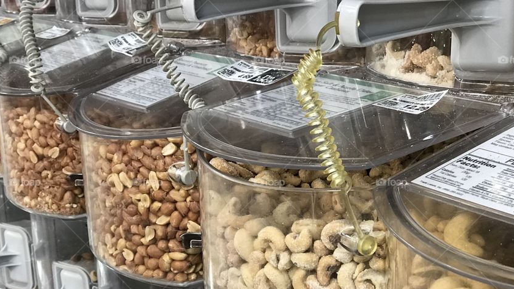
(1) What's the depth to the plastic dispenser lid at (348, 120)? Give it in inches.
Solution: Approximately 42.7in.
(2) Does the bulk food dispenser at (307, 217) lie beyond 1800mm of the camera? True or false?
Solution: False
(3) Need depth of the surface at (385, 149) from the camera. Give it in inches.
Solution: Around 39.9in.
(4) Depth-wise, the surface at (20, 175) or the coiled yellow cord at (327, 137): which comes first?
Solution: The coiled yellow cord at (327, 137) is closer.
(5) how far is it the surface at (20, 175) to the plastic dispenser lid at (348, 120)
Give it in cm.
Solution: Best guess: 66.5cm.
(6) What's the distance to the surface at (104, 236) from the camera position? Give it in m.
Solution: About 1.401m from the camera.
